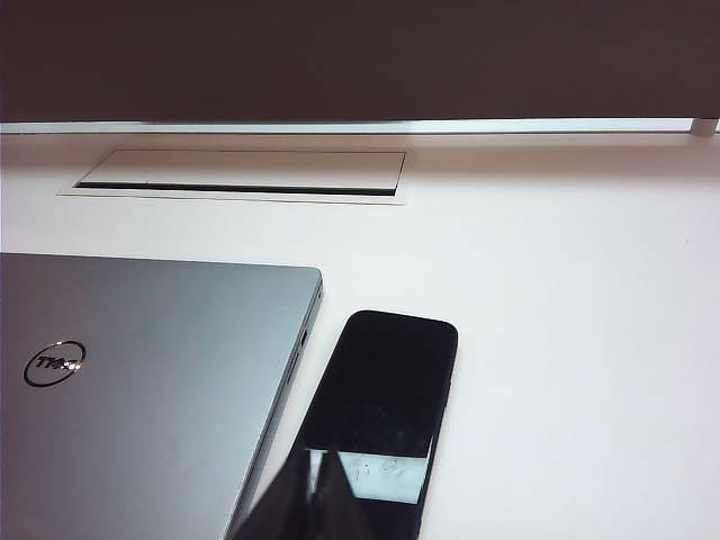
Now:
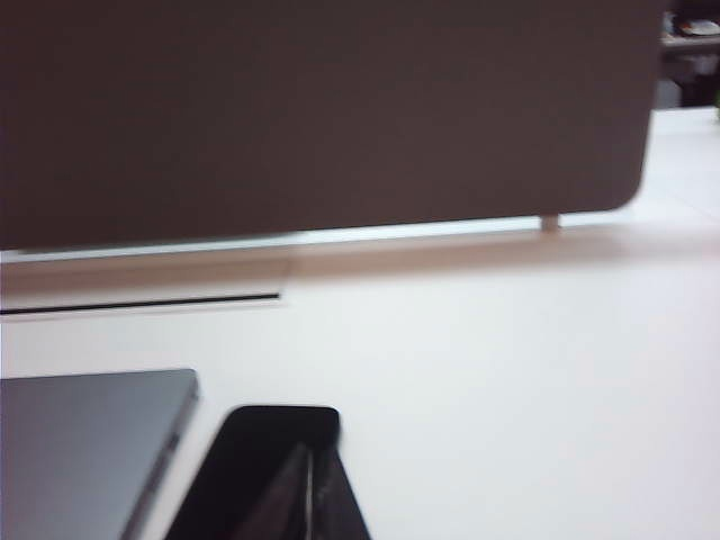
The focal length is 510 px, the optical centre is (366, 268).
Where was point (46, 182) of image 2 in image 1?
[169, 54]
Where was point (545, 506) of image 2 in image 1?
[659, 456]
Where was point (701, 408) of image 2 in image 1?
out of view
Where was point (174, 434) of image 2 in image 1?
[305, 331]
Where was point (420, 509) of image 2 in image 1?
[531, 438]
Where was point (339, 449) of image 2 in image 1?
[454, 369]
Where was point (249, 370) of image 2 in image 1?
[366, 273]
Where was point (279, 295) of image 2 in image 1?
[395, 191]
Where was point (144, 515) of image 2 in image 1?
[281, 404]
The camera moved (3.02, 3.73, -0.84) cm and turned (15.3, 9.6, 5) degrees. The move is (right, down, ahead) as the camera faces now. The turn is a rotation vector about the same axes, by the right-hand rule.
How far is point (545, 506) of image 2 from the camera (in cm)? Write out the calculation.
Same point in image 1: (659, 456)
Lens distortion: small
Without the rotation = (659, 456) rotated by (-15.3, -9.6, -5) degrees = (606, 581)
Shift in y = 581 − 506 = 75 px
Pixels from centre = 581 − 268 = 313 px
Depth = (focal length × move down − pixels from centre × move ahead) ÷ shift = (510 × 3.73 − 313 × (-0.84)) ÷ 75 = (1902.3 − (-262.92)) ÷ 75 = 2165.22 ÷ 75 = 28.9 cm
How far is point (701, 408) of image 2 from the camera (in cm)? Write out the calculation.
Same point in image 1: out of view, so can't triangulate
Depth ≈ 34.9 cm
